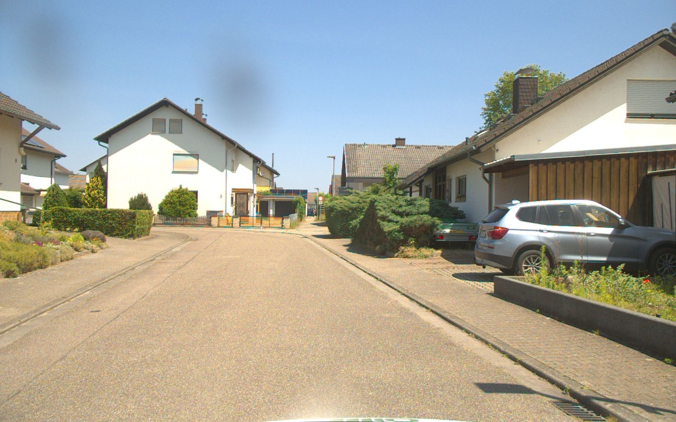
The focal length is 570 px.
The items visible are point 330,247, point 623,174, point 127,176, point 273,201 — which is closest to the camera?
point 623,174

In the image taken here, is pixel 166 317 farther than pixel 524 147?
No

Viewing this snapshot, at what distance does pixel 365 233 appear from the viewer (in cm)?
2272

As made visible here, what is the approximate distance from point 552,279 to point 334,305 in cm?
373

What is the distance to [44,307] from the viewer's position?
8.89 m

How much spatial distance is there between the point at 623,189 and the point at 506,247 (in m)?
5.31

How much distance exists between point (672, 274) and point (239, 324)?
24.8 ft

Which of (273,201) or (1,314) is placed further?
(273,201)

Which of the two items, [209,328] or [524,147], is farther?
[524,147]

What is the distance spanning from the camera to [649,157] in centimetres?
1522

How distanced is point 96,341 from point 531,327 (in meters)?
5.53

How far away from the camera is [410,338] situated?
7.05m

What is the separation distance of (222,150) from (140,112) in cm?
679

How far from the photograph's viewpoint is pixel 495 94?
73.4m

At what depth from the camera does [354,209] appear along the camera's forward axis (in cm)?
2921

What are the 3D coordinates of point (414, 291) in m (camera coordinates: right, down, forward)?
(1.37, 1.54, 10.99)

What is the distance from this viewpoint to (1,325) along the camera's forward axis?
750cm

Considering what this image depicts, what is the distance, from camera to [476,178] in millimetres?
20959

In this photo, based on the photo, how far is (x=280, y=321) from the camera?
25.9 feet

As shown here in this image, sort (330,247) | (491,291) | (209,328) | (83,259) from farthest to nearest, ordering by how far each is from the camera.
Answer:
(330,247), (83,259), (491,291), (209,328)

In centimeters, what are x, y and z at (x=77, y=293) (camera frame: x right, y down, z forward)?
(-479, 148, 1024)

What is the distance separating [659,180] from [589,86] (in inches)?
192

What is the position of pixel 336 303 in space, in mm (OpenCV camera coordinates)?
(-126, 1527, 9488)
